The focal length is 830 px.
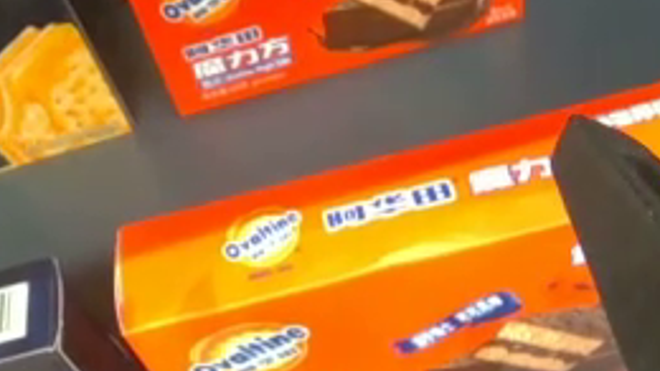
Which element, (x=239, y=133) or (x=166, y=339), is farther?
(x=239, y=133)

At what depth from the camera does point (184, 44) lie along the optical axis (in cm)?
39.7

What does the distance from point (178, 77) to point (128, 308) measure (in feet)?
0.639

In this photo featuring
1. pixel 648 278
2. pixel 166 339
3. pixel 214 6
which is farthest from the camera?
pixel 214 6

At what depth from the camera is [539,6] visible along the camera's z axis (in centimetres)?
43.6

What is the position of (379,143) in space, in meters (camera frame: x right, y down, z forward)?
(0.021, -0.019, 0.396)

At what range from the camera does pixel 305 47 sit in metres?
0.417

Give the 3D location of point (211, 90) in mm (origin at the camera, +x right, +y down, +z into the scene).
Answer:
(-61, -49, 423)

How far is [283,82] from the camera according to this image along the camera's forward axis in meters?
0.430

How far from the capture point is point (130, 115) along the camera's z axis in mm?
430

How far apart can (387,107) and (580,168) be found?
289 mm

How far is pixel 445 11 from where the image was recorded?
1.377ft

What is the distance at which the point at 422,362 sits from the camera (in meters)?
0.279

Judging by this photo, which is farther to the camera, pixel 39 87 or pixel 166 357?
pixel 39 87

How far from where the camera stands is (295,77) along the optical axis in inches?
16.90

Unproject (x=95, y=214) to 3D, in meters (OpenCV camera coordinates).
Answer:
(-0.116, 0.015, 0.401)

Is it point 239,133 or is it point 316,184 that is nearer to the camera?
point 316,184

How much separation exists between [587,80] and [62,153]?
25.9 centimetres

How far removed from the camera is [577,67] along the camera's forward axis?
0.407m

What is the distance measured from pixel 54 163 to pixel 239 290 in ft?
0.753

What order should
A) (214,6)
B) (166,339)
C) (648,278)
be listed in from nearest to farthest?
(648,278) < (166,339) < (214,6)

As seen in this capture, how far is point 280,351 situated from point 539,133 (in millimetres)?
99

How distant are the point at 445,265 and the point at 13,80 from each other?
245mm
